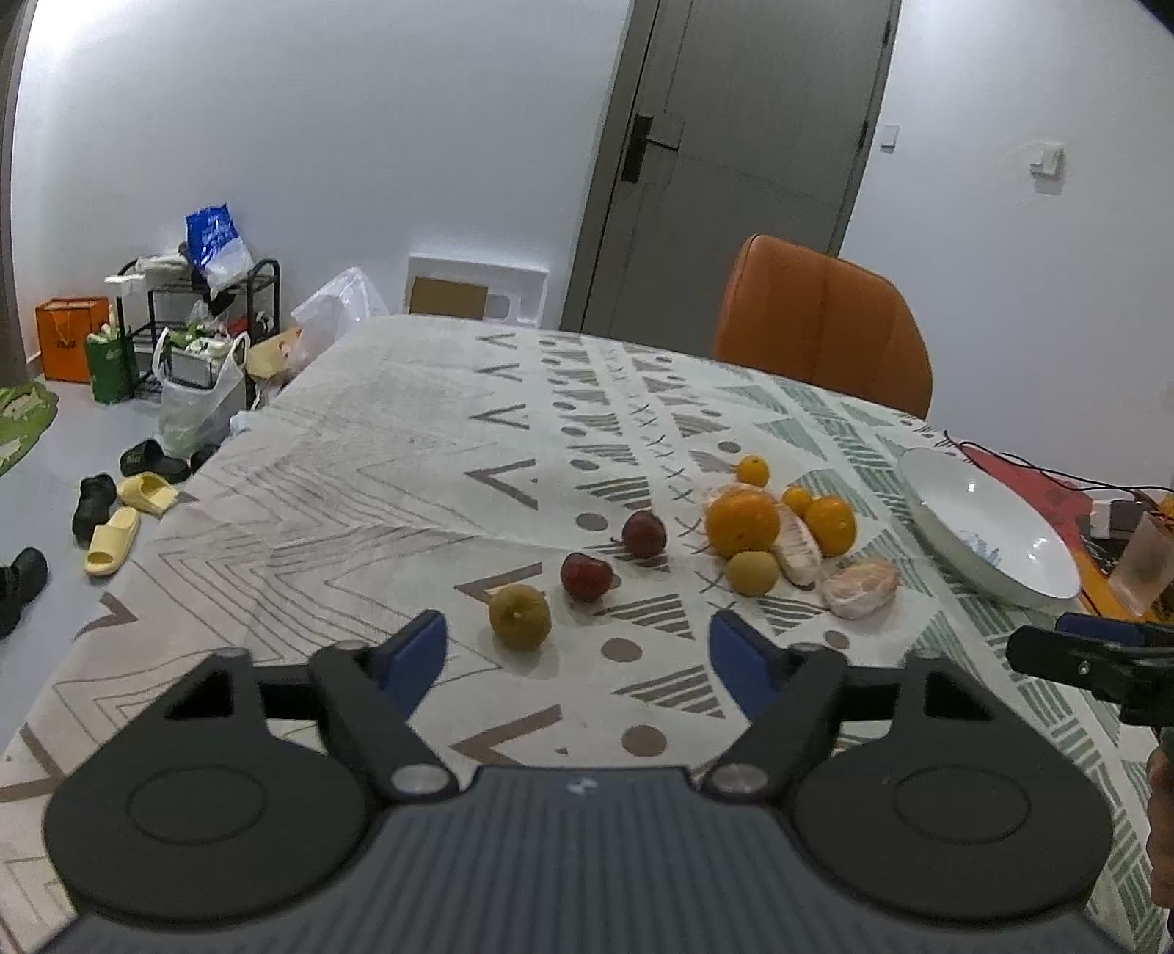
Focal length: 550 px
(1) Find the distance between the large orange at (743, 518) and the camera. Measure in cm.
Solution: around 29.4cm
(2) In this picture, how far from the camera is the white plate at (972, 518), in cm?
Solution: around 42.1cm
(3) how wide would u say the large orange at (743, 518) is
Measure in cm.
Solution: around 4.2cm
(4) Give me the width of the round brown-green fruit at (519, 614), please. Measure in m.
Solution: around 0.025m
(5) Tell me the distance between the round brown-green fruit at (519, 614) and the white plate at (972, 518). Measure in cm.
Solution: around 44.5cm
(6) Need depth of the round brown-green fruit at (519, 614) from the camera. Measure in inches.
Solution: around 8.7in
